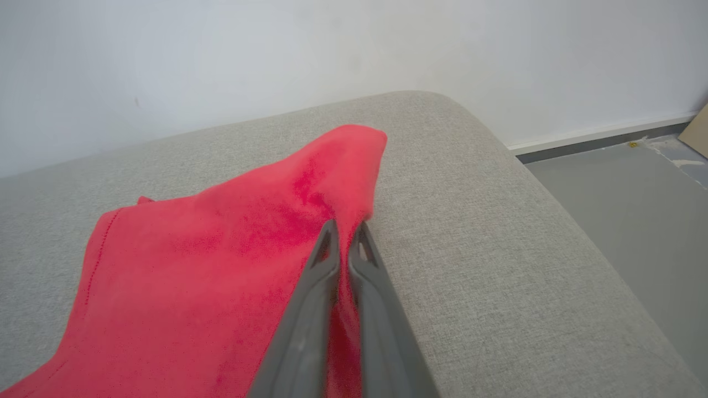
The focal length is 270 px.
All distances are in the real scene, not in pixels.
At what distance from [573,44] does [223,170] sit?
1.964 ft

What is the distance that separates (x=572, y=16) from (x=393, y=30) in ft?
0.97

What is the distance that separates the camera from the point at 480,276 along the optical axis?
17.7cm

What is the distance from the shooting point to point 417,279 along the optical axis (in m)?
0.18

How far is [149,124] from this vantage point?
45.7 centimetres

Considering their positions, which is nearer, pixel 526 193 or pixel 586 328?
pixel 586 328

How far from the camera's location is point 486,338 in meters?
0.15

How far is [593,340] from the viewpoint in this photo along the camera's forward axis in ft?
0.48

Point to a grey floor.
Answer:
(619, 187)

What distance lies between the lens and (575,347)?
0.14 meters

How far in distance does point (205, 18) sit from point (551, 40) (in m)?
0.55

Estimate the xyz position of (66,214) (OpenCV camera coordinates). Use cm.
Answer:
(-27.7, -0.5, 24.9)

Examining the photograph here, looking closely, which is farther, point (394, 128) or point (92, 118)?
point (92, 118)

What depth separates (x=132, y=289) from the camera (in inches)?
6.48

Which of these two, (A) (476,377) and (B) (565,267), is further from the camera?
(B) (565,267)

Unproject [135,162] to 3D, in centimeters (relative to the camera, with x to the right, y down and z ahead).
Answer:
(-24.9, -6.5, 30.2)

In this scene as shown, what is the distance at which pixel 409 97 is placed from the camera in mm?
352

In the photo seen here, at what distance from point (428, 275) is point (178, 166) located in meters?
0.28
